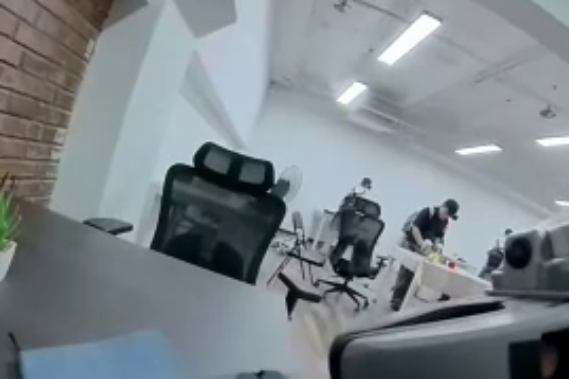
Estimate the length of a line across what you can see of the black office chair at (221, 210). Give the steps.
True span ≈ 49.7 cm
Endpoints: (160, 190), (277, 229)
Apparent span = √((277 − 160)² + (229 − 190)²) = 123 px
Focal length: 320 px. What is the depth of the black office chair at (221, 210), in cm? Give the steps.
Distance from the camera = focal length × true span / apparent span = 320 × 49.7 / 123 = 129.3 cm
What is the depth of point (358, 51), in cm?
383.7
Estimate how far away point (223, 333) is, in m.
0.43
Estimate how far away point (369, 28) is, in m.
3.22
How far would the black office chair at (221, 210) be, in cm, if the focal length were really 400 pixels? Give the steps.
Distance from the camera = focal length × true span / apparent span = 400 × 49.7 / 123 = 161.6 cm
